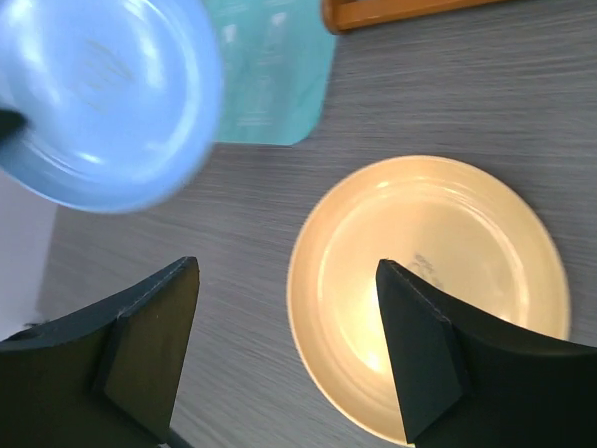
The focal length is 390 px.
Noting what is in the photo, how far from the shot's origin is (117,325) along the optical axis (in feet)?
0.27

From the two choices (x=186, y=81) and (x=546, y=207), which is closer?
(x=546, y=207)

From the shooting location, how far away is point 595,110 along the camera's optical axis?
0.24m

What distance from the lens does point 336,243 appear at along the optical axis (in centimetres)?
31.4

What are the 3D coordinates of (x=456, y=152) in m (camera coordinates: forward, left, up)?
(0.288, -0.116, 0.053)

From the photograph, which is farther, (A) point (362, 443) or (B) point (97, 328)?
(A) point (362, 443)

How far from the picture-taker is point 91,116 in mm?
293

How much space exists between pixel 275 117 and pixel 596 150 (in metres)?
0.27

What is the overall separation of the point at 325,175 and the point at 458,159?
0.384 ft

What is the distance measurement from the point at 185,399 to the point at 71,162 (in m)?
0.28

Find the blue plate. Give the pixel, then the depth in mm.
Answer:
(96, 89), 285 mm

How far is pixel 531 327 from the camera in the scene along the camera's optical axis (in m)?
0.24

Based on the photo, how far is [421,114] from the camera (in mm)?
309

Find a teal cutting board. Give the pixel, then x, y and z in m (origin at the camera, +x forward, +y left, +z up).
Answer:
[273,69], at (0.417, 0.027, 0.166)

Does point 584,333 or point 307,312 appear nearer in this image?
point 584,333

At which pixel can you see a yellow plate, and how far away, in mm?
(457, 245), 274 mm

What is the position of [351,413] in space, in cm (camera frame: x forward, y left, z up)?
(28.1, -3.8, -13.6)

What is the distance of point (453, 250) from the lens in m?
0.28

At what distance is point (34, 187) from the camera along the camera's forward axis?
29.5 centimetres

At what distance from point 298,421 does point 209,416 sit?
0.12 m
